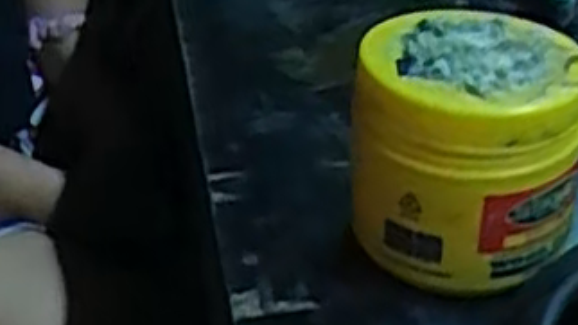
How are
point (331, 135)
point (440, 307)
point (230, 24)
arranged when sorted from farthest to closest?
point (230, 24) → point (331, 135) → point (440, 307)

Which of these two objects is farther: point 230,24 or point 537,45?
point 230,24

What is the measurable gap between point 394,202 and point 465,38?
7.1cm

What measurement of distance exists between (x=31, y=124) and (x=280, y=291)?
0.44 m

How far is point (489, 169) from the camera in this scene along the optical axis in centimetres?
41.5

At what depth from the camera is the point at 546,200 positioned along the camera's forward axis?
431mm

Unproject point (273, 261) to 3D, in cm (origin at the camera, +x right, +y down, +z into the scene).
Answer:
(-0.7, 4.3, 48.7)

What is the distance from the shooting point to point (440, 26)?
0.45 m

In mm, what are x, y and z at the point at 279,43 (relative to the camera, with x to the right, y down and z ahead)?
(-6, -67, 623)

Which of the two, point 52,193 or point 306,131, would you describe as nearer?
point 306,131

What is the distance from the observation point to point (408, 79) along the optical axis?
41.8 centimetres

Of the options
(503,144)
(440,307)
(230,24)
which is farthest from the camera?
(230,24)

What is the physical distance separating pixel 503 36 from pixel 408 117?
0.06 meters

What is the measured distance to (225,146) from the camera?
0.56 m

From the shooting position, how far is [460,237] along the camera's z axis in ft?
1.42

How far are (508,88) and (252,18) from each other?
26.5 cm

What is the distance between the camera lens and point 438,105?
1.339 ft

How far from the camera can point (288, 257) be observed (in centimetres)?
48.7

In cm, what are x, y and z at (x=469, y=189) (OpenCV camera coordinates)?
(6.8, 1.0, 41.9)

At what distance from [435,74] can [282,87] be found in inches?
7.06

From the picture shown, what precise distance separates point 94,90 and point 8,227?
0.17 metres

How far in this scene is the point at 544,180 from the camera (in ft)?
1.40

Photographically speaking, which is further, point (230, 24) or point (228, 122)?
point (230, 24)
